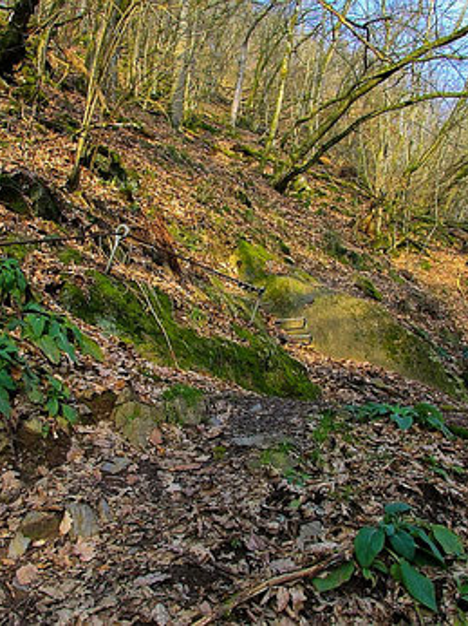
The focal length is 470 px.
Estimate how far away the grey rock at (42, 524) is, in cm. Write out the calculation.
Edges: (18, 527), (59, 526)
Physical size ≈ 25.5 cm
Apparent size = √((59 - 18)² + (527 - 526)²) = 41 px
Depth = focal length × physical size / apparent size = 470 × 25.5 / 41 = 292.3 cm
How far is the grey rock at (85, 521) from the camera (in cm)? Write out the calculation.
Edges: (83, 502), (83, 537)
Physical size ≈ 22.0 cm
Apparent size = 537 - 502 = 35 px
Depth = focal length × physical size / apparent size = 470 × 22.0 / 35 = 295.4 cm
